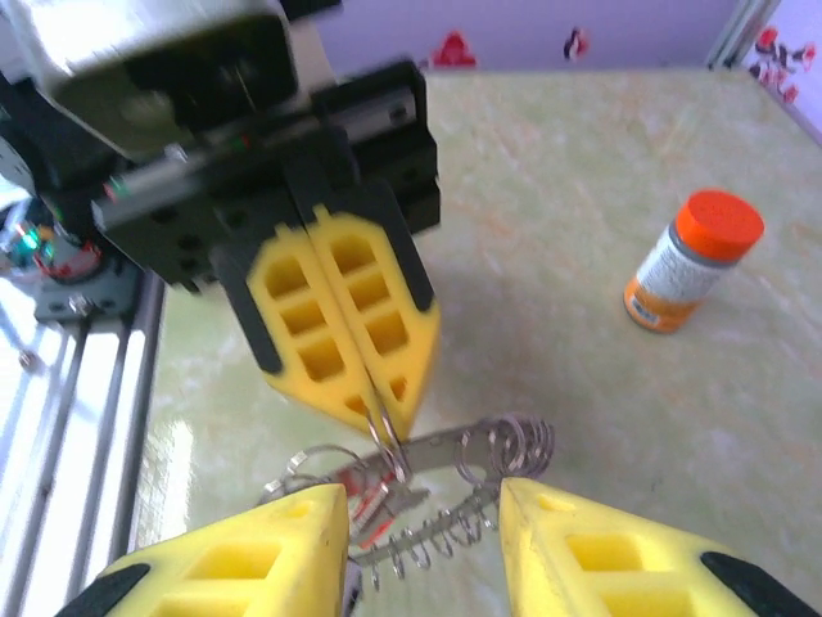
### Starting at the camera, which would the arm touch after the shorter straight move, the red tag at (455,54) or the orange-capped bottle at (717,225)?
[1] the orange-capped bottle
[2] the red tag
[1]

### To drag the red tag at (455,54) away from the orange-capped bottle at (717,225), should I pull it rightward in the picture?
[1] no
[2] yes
[1]

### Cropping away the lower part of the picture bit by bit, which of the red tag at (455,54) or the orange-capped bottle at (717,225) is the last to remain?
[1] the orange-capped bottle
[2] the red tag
[2]

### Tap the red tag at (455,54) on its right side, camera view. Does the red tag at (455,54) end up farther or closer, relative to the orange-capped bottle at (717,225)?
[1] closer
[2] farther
[2]

